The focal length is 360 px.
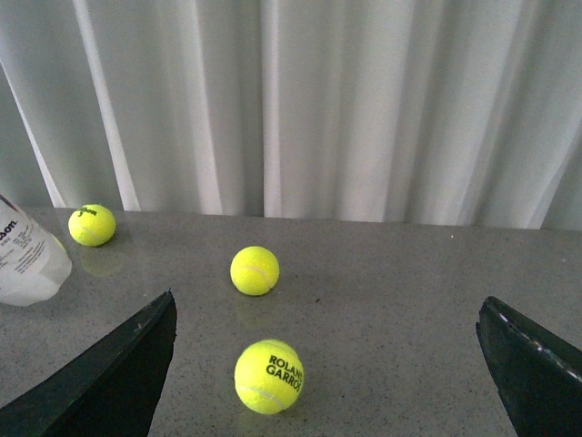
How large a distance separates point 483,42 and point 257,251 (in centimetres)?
45.3

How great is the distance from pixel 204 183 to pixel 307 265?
0.855 ft

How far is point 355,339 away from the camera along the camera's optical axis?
0.44 metres

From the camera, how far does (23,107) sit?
58.5 centimetres

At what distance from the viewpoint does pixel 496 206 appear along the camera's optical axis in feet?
2.34

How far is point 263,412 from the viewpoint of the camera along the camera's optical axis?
328 millimetres

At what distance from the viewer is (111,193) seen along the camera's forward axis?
2.407ft

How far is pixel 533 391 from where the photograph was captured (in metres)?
0.08

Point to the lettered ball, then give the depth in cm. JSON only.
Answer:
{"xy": [269, 375], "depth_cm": 31.9}

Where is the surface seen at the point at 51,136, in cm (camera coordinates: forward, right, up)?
(62.4, -41.8, 15.1)

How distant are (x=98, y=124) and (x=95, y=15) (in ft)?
0.65

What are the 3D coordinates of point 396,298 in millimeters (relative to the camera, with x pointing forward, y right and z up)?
(509, 147, -106)

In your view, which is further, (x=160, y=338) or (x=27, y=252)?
(x=27, y=252)

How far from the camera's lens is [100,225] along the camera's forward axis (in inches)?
22.52

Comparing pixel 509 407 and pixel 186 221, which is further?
pixel 186 221

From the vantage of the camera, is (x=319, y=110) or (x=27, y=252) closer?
(x=27, y=252)

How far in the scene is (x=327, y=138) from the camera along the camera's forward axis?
0.64 meters

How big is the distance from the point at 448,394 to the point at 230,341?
0.25 metres
